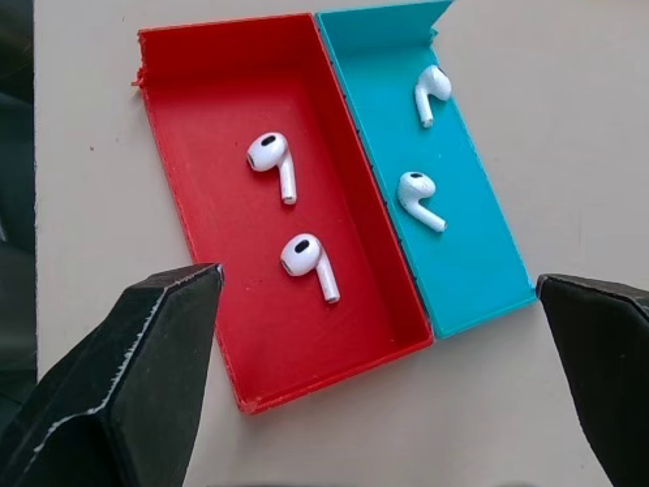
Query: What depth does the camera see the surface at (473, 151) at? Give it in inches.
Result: Around 9.9 inches.
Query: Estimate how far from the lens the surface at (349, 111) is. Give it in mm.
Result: The depth is 209 millimetres.
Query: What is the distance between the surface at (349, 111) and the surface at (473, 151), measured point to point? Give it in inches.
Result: Approximately 3.0 inches.
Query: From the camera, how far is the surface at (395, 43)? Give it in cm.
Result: 25.3 centimetres, roughly.
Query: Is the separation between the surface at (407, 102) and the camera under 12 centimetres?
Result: no
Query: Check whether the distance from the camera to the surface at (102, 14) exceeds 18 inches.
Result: no
